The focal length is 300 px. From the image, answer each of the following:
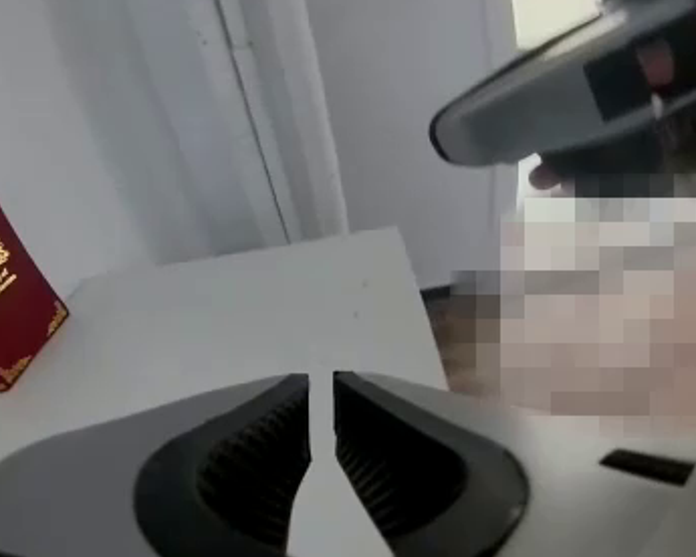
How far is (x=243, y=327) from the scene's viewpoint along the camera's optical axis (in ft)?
1.135

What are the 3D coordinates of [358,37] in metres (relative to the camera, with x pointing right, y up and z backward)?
(0.043, 0.657, -0.672)

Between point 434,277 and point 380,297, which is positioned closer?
point 380,297

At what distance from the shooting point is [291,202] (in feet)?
2.612

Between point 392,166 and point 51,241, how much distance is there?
0.923 m

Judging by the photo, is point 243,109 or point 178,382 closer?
point 178,382

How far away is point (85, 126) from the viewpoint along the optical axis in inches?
18.60

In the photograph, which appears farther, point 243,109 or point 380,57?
point 380,57

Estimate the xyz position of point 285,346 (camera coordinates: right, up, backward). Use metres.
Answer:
(-0.064, -0.072, -0.316)

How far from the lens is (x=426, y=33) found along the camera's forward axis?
0.674 metres

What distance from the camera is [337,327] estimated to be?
0.324m

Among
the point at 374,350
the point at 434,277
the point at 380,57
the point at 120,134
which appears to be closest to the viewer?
the point at 374,350

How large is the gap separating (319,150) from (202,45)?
0.381m

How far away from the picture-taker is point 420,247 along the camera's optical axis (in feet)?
3.754

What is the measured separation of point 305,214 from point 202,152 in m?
0.434

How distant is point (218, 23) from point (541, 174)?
724 millimetres

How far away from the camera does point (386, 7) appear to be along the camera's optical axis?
622 mm

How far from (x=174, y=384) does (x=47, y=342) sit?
0.970ft

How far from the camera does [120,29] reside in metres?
0.526

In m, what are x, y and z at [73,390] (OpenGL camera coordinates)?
(-0.330, -0.157, -0.290)

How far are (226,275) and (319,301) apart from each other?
0.551 ft

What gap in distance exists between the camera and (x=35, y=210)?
0.371 m

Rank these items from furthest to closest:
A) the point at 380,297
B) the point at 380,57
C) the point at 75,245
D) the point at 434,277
the point at 434,277, the point at 380,57, the point at 75,245, the point at 380,297
